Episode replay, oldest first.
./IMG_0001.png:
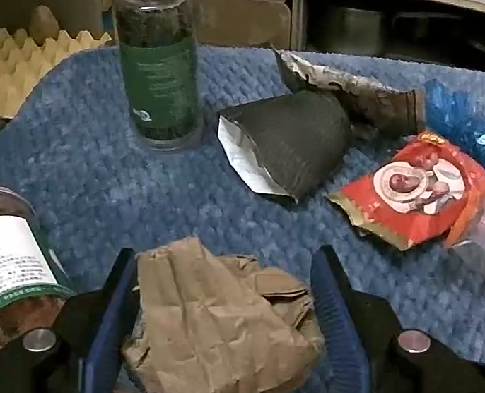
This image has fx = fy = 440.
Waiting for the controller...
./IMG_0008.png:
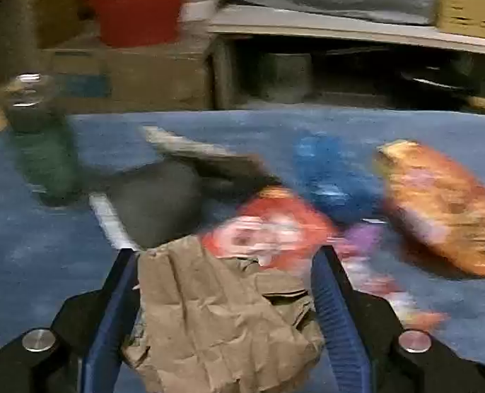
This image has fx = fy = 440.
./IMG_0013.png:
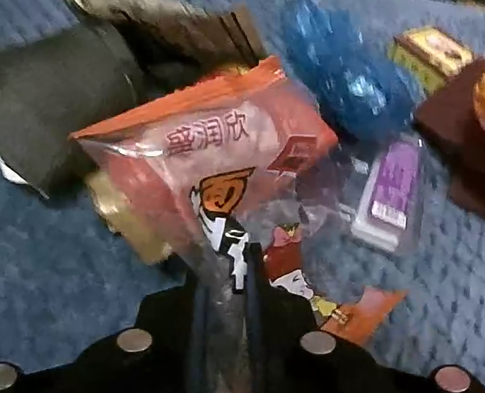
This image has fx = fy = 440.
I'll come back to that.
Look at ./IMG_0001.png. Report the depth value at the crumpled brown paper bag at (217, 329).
roughly 9.1 centimetres

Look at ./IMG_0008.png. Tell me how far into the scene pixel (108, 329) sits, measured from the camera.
roughly 8.2 centimetres

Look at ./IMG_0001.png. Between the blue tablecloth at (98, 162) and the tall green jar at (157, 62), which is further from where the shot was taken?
the blue tablecloth

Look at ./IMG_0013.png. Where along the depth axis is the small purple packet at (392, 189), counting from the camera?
roughly 19.5 centimetres

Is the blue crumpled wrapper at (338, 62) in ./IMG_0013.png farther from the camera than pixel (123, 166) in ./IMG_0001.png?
nope

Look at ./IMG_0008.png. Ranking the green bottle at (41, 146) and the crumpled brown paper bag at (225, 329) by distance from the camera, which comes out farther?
the green bottle

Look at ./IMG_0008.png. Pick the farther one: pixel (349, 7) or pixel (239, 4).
pixel (239, 4)

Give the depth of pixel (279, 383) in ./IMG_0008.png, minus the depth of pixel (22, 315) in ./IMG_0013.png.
-5.1 centimetres

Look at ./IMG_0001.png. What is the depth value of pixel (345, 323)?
roughly 8.7 centimetres

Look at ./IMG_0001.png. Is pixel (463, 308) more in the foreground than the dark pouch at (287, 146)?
yep

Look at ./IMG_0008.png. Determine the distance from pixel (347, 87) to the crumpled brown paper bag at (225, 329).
roughly 98.1 centimetres

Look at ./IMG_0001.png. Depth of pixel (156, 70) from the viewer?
roughly 27.8 centimetres

